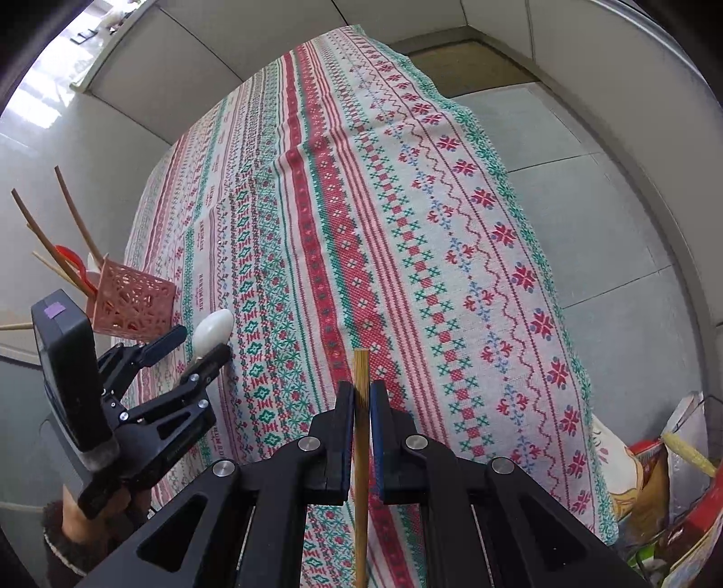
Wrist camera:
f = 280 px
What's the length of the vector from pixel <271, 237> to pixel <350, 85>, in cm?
20.5 cm
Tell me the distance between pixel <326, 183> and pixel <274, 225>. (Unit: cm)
5.8 cm
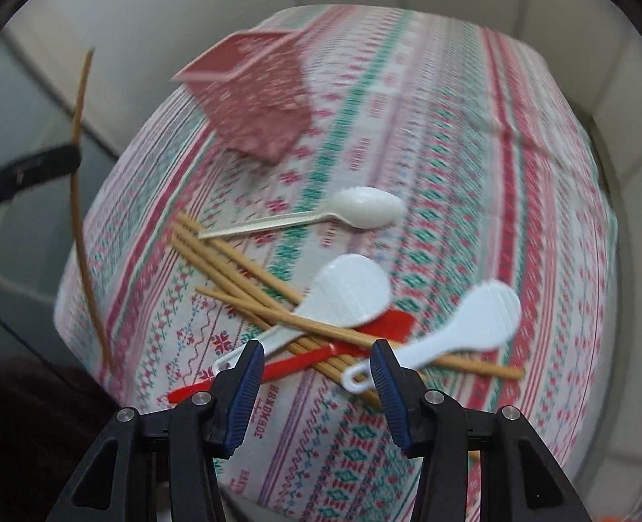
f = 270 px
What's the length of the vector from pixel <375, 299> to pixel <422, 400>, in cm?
10.2 cm
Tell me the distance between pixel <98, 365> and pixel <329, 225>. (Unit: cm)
26.7 cm
